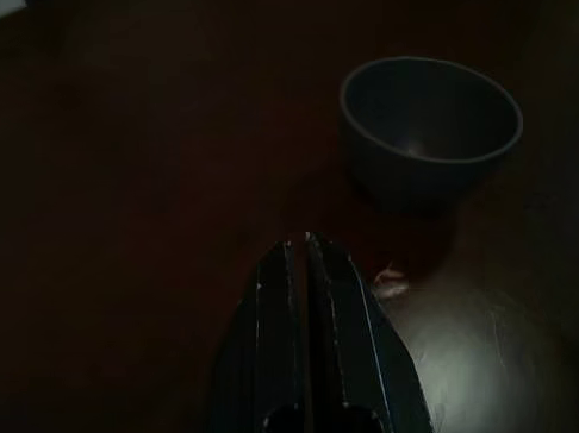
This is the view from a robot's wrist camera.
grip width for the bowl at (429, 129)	8 centimeters
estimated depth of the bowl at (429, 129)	27 centimeters
